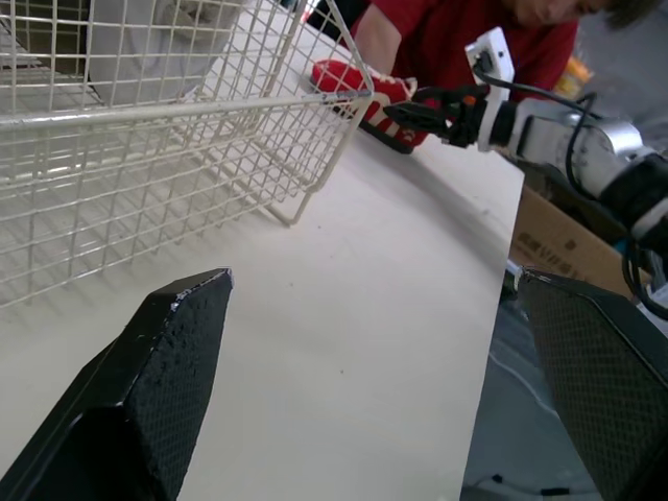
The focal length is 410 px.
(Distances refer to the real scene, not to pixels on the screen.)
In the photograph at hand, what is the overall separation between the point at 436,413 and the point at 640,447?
176mm

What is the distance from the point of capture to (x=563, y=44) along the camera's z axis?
0.845 m

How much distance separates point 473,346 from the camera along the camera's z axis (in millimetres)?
286

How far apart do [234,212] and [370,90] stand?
0.112 meters

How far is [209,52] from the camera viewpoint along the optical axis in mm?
238

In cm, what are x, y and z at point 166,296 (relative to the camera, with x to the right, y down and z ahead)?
(-3.1, 0.9, 7.4)

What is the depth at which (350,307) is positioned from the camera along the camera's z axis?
0.833 feet

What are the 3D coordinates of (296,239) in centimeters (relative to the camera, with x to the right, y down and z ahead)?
(-2.7, -0.7, 27.6)

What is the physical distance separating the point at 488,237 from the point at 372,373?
25.9 cm

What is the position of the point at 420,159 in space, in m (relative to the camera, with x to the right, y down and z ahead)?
(0.098, -0.108, 0.489)

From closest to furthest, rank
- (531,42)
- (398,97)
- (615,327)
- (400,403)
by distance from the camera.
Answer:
(615,327), (400,403), (398,97), (531,42)

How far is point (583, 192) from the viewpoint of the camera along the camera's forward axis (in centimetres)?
37.5

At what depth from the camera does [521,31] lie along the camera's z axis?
826 millimetres

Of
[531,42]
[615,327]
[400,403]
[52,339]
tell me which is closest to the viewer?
[615,327]

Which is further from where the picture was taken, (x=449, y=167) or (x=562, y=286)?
(x=449, y=167)

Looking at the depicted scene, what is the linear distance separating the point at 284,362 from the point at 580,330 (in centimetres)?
15.0

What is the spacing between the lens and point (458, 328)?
29.2 centimetres

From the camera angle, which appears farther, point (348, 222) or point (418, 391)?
point (348, 222)

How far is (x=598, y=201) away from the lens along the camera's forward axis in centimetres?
36.9

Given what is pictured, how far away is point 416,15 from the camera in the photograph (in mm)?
822

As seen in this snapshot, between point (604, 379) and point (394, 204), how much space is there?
1.044 ft

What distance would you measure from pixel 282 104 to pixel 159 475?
0.156 meters

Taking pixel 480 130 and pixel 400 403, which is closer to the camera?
pixel 400 403
